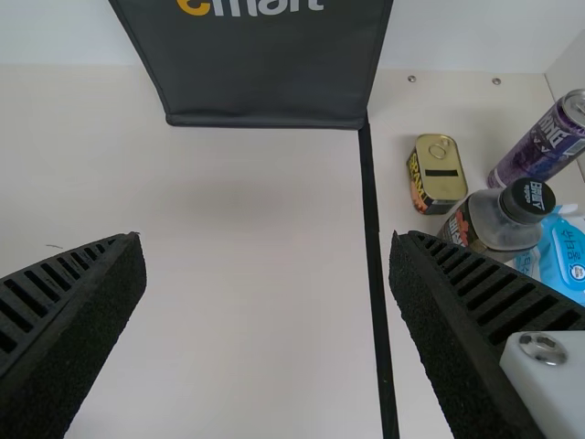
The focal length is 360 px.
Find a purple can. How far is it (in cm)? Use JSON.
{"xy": [539, 145], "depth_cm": 41.5}
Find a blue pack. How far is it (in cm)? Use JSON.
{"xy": [566, 257], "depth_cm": 37.4}
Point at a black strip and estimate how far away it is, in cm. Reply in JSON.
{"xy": [377, 265], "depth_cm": 45.5}
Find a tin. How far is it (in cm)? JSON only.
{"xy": [438, 175], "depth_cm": 46.5}
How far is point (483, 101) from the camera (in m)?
0.572
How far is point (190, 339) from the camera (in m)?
0.415
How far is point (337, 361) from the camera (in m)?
0.407
